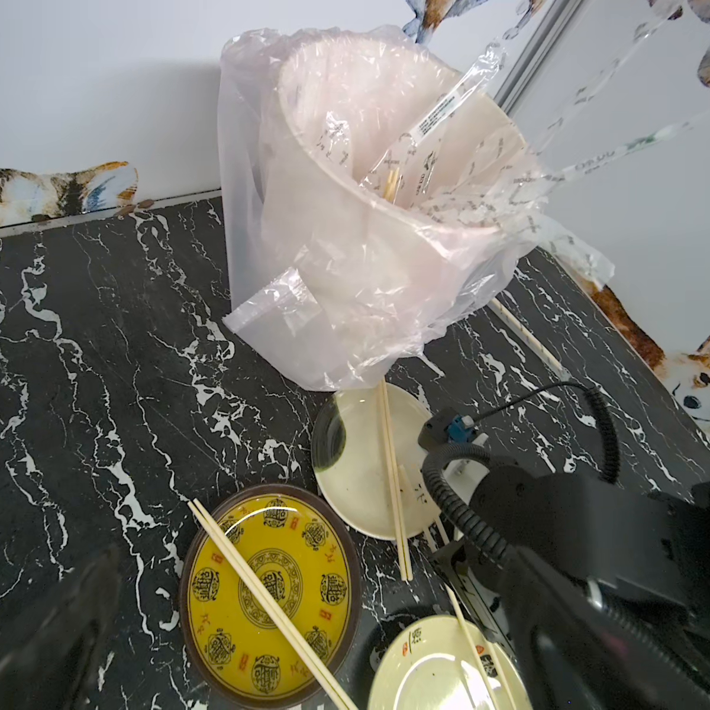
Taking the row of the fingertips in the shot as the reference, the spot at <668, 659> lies below it.
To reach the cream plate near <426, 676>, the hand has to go right.
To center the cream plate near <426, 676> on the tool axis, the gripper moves 3.7 inches right and 11.4 inches down.
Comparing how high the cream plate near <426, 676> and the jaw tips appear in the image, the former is lower.
